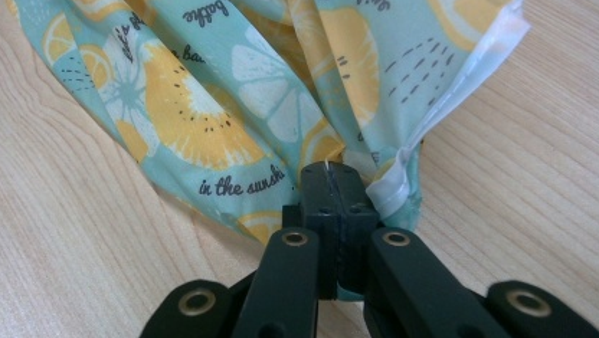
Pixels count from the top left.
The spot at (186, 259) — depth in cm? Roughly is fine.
about 11 cm
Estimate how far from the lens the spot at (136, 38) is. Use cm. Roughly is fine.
about 11 cm
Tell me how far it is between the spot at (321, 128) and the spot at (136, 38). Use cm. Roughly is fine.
about 7 cm
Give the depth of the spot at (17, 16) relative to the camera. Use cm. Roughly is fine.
about 14 cm
